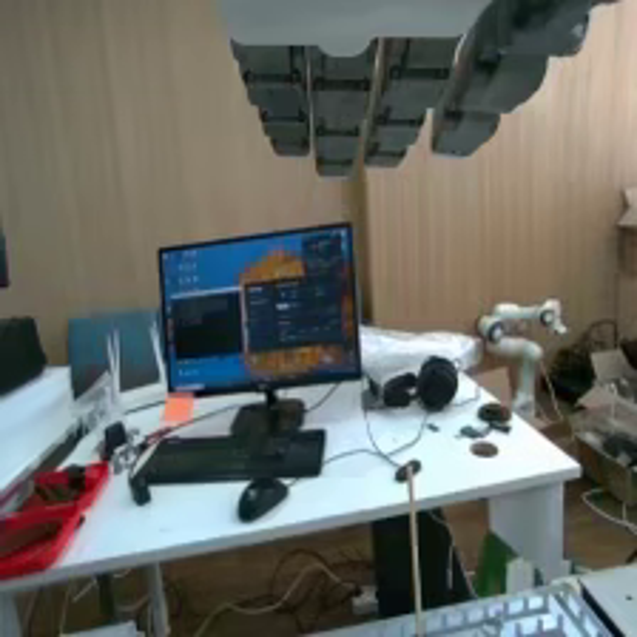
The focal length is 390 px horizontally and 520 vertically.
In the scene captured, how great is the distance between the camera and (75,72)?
2.593 metres

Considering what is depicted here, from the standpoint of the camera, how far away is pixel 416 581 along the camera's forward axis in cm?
36.7

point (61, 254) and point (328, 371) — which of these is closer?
point (328, 371)

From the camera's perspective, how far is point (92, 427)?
113.2 centimetres

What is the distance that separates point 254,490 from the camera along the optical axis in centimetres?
76.5

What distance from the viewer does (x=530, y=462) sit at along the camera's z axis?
80.1 cm

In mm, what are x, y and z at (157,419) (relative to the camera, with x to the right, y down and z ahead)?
(-511, 240, 1203)

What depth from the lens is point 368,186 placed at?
2551mm

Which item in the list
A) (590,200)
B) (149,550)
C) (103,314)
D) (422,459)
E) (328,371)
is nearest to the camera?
(149,550)

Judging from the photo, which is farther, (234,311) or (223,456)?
(234,311)

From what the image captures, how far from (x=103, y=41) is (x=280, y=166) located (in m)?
1.331

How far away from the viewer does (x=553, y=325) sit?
2.539 m

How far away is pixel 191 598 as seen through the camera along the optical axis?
1.622 meters

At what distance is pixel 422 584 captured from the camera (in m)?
1.032

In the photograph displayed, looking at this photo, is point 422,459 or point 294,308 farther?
point 294,308

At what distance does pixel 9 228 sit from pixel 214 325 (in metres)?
2.390

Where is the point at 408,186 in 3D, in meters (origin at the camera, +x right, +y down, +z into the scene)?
(0.567, -0.655, 2.590)

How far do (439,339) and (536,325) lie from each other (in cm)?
200.2

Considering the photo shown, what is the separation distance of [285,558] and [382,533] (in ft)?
2.913

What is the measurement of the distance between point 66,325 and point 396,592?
8.417 ft

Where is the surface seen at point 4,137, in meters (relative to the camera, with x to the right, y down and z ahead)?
(-2.104, -0.892, 2.556)

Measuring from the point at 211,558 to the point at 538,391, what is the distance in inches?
94.01

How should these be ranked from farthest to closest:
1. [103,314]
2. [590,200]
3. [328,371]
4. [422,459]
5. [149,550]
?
[590,200] > [103,314] > [328,371] > [422,459] > [149,550]
